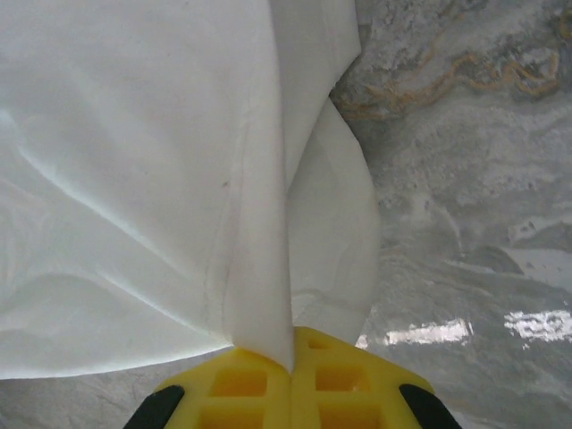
(1) From the camera's point of view, which is nearer: point (x=432, y=17) or point (x=174, y=400)?
Solution: point (x=174, y=400)
(2) How far is point (x=433, y=192) from where the picture was taken?
Solution: 19.7 cm
(3) What's the distance to point (x=408, y=130) from the camera position?
Solution: 19.6 cm
(4) Distance between point (x=556, y=332) and point (x=530, y=170) please
Solution: 8.8 cm
(5) How far off is point (x=407, y=81) from point (x=433, y=192)?
Solution: 6.3 cm
(6) From this vantage point, how far off is point (x=407, y=81)?
Solution: 19.2 cm
(7) I want to know how far point (x=556, y=332) is from the camera.
Solution: 18.4 cm
